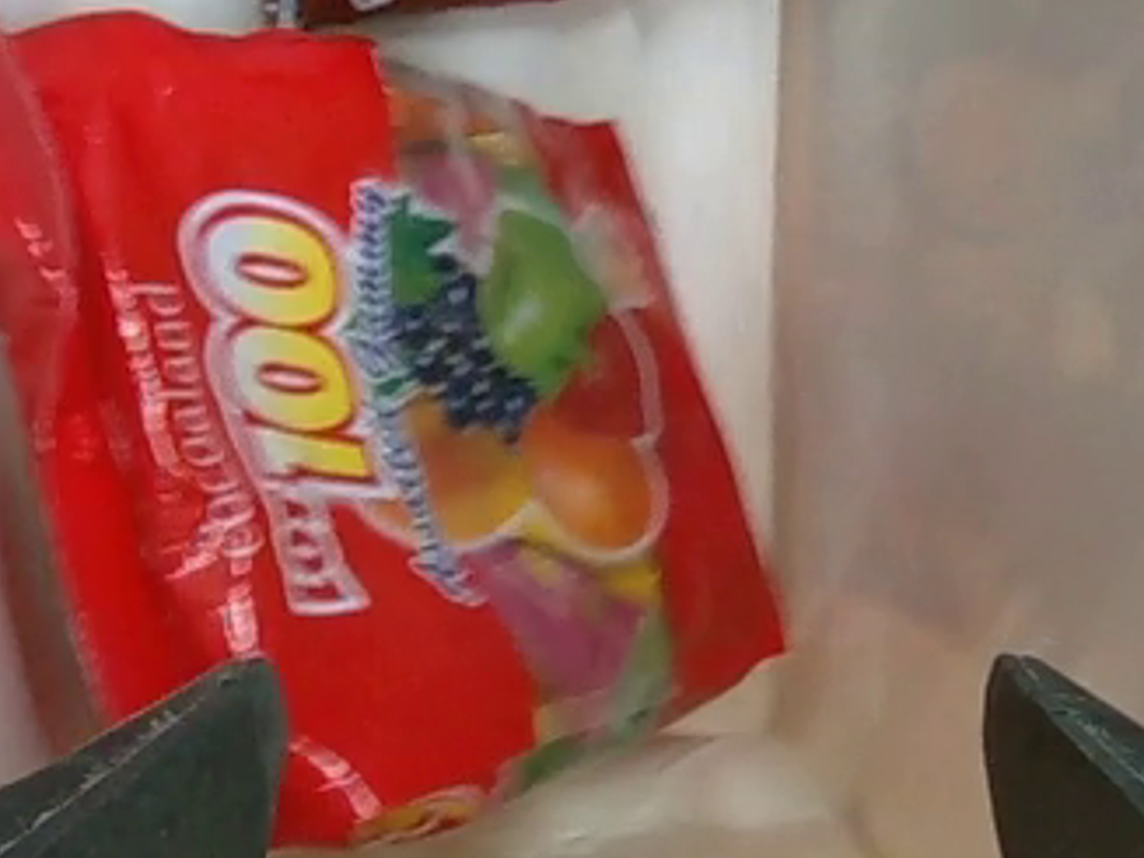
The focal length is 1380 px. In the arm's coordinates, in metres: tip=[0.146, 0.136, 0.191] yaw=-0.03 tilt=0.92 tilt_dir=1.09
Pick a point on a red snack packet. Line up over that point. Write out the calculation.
Red snack packet: pixel (362, 439)
Spot straight below the gripper: (387, 605)
Error right in the image ≈ -0.002 m
Error up in the image ≈ 0.026 m
Image right, in the arm's axes = (cos(yaw), sin(yaw)) = (cos(-0.03), sin(-0.03)) = (1.000, -0.030)
Image up, in the arm's axes = (-sin(yaw), cos(yaw)) = (0.030, 1.000)
Move = error right × image right + error up × image up = -0.002 × (1.000, -0.030) + 0.026 × (0.030, 1.000) = (-0.001, 0.026) m
Goal = tip + move = (0.146, 0.136) + (-0.001, 0.026) = (0.145, 0.162) m
Distance to move = √((-0.001)² + 0.026²) = 0.026 m
Lined up before moving (within 0.02 m)? 0.026 ≥ 0.02, so no
